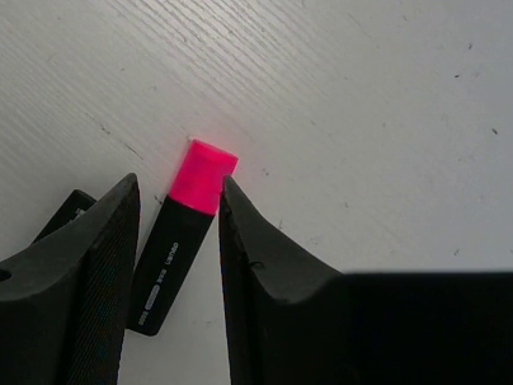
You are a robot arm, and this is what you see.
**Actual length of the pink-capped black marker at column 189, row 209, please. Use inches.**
4.1 in.

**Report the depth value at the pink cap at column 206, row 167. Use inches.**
10.1 in.

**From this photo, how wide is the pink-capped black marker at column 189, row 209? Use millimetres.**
27 mm.

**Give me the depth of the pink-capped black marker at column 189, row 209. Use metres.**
0.254 m.

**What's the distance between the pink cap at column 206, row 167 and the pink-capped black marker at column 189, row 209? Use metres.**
0.023 m.

